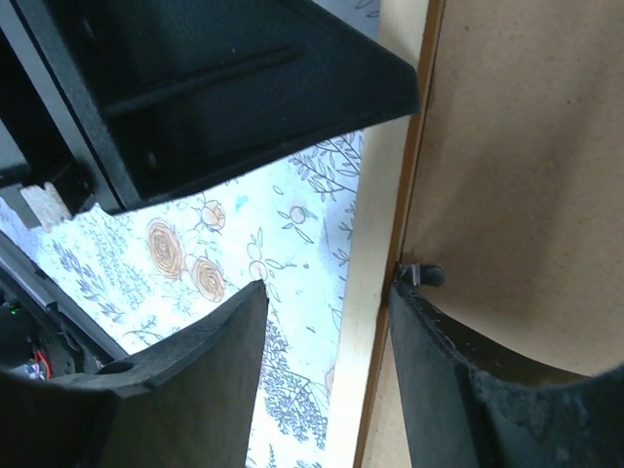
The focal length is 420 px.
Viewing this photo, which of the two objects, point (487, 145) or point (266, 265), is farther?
point (266, 265)

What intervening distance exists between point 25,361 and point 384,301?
1.397 feet

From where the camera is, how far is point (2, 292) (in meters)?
0.46

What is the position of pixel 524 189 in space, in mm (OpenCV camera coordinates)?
(60, -13, 116)

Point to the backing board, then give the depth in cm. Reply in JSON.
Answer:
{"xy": [576, 146], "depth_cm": 10.6}

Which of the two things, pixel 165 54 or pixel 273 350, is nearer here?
pixel 165 54

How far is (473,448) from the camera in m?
0.06

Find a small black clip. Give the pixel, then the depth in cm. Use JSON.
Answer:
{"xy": [421, 274], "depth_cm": 14.2}

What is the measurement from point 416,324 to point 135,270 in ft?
0.78

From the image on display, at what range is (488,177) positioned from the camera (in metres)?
0.12

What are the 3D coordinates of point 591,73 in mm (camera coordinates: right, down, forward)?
(69, -40, 100)

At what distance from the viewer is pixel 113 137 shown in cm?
9.3

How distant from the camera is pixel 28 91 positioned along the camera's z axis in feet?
0.29

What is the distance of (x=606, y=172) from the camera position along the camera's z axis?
0.10 metres

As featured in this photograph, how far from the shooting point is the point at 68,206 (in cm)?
9.0

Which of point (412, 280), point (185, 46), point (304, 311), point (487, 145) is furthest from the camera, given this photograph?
point (304, 311)

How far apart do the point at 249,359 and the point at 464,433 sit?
67mm

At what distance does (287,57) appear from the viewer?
0.337 feet

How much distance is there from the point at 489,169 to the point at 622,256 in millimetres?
41
